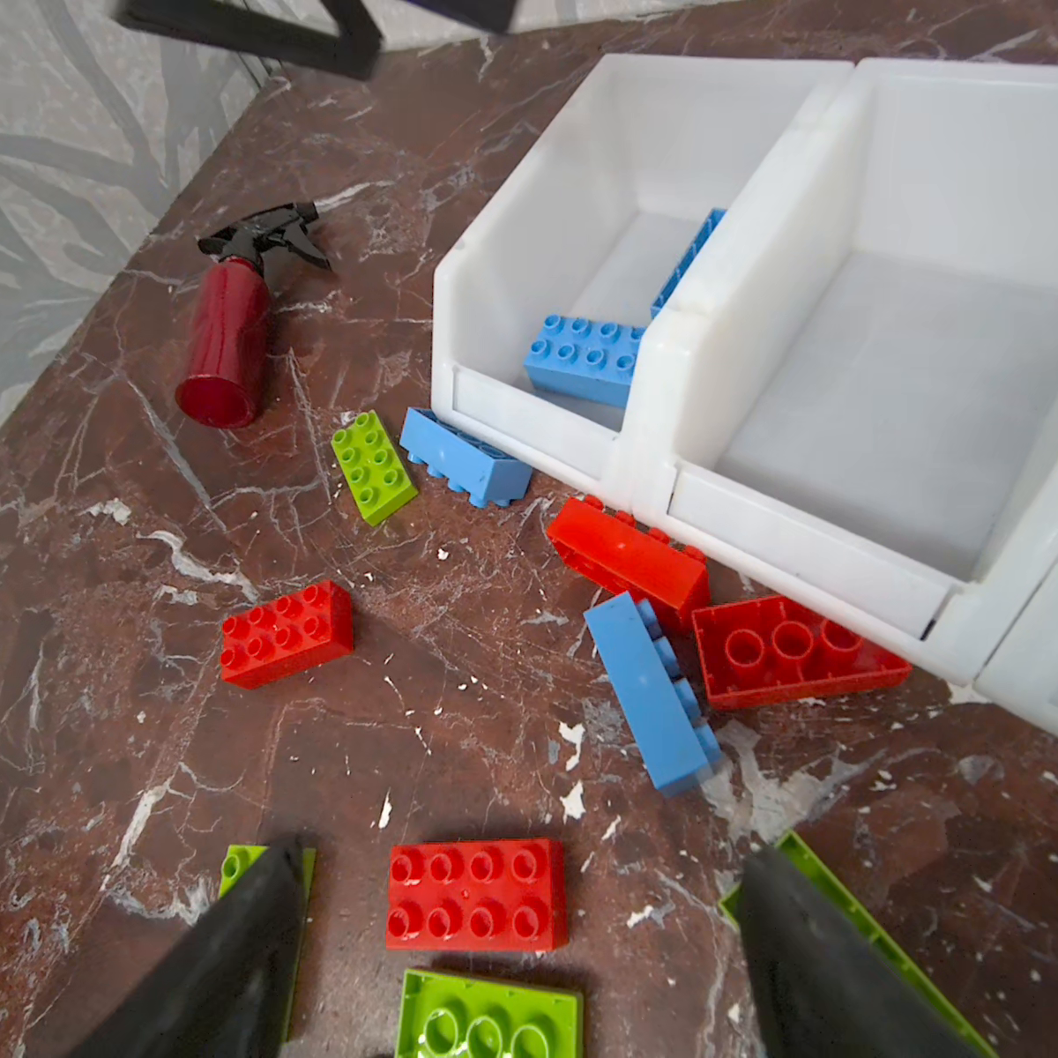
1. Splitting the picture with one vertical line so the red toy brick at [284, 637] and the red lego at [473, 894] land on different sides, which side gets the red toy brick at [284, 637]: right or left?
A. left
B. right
A. left
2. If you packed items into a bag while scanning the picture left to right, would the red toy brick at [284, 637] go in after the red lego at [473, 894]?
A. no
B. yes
A. no
